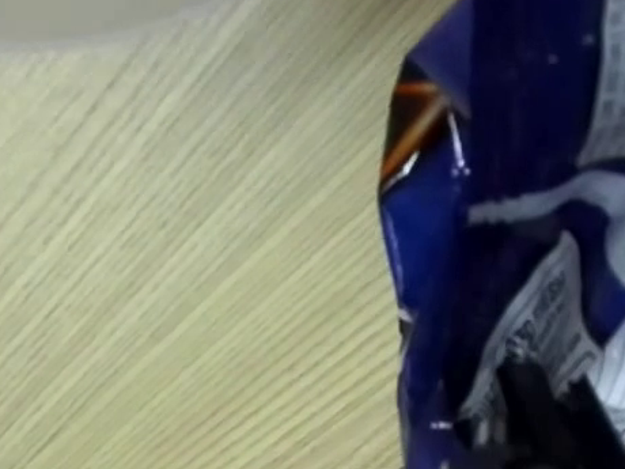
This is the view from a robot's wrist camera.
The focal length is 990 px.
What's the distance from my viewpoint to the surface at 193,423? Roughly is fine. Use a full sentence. Measured from the camera, the surface at 193,423 is 39 cm away.
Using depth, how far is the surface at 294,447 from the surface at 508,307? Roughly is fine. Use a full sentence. Going straight from the surface at 294,447 to the surface at 508,307 covers 27 cm.
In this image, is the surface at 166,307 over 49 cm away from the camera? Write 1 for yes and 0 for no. 0
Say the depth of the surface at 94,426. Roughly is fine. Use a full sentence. The camera sees the surface at 94,426 at a depth of 39 cm.
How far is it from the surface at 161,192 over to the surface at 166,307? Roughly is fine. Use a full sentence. The Euclidean distance from the surface at 161,192 to the surface at 166,307 measures 5 cm.
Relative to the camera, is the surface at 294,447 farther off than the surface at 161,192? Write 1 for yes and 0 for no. 1
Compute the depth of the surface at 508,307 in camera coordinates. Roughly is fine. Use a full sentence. The z-distance from the camera to the surface at 508,307 is 15 cm.
